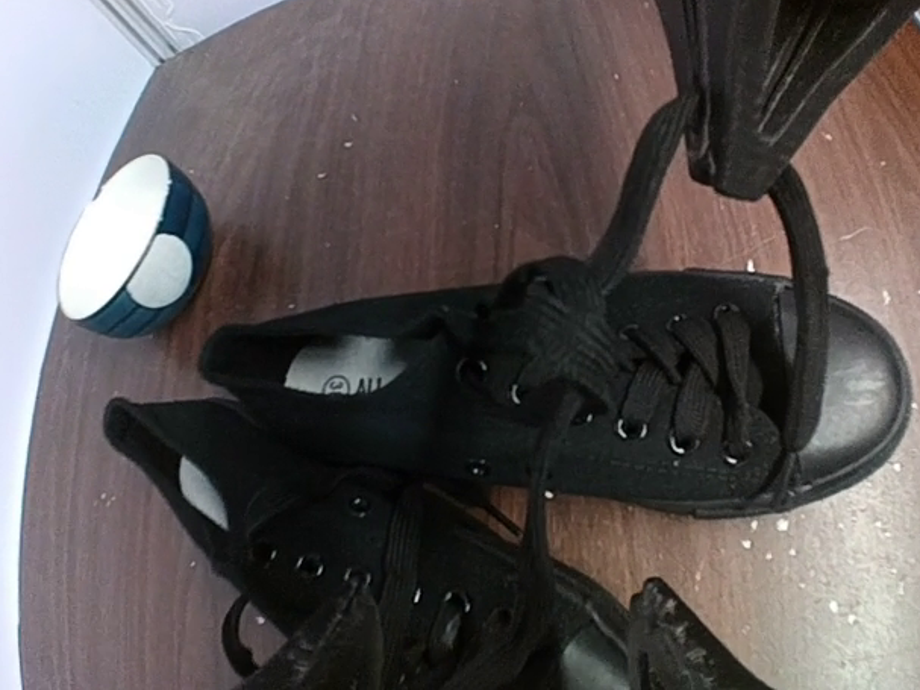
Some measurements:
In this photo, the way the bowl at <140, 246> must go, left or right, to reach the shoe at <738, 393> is right.
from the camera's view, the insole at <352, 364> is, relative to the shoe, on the left.
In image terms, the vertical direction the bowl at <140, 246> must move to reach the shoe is down.
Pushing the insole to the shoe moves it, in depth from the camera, closer
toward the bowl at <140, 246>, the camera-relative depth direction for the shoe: farther
